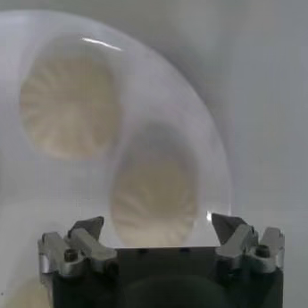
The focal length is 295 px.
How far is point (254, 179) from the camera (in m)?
0.315
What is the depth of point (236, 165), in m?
0.308
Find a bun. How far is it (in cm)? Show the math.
Pixel: (154, 196)
Endpoints: (111, 203), (196, 200)
Size in pixels = √((196 − 111)² + (203 − 200)²) = 85 px
Actual size ≈ 8.1 cm
Distance = focal length × actual size / size in pixels = 295 × 8.1 / 85 = 28.1 cm
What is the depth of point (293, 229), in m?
0.330
